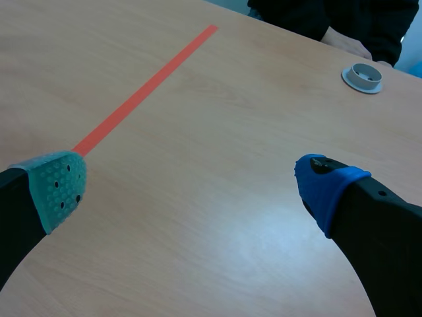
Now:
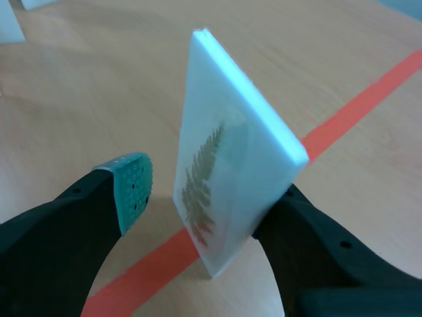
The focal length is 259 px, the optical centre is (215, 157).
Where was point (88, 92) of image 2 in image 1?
[5, 90]
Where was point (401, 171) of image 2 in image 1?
[197, 88]
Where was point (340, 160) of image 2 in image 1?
[165, 90]
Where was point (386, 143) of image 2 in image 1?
[191, 76]
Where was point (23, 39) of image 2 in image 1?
out of view
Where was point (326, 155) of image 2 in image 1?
[157, 90]
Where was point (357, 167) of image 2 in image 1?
[174, 91]
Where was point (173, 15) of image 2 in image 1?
[47, 29]
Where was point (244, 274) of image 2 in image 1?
[119, 146]
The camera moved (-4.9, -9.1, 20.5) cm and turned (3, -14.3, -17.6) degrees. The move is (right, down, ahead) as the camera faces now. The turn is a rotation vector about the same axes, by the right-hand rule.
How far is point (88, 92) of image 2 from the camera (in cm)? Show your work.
Match in image 1: (5, 90)
Lens distortion: small
Without the rotation = (5, 90) rotated by (-3, 14.3, 17.6) degrees = (119, 70)
Disparity in x = 119 - 88 = 31 px
Pixels from centre = 119 - 215 = -96 px
Depth = (focal length * move right - pixels from centre * move ahead) / disparity = (259 * (-4.9) - (-96) * 20.5) / 31 = (-1269.1 - (-1968)) / 31 = 698.9 / 31 = 22.5 cm
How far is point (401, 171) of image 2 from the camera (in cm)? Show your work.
Match in image 1: (197, 88)
Lens distortion: small
Without the rotation = (197, 88) rotated by (-3, 14.3, 17.6) degrees = (281, 108)
Disparity in x = 281 - 401 = -120 px
Pixels from centre = 281 - 215 = 66 px
Depth = (focal length * move right - pixels from centre * move ahead) / disparity = (259 * (-4.9) - 66 * 20.5) / (-120) = (-1269.1 - 1353) / (-120) = -2622.1 / (-120) = 21.9 cm
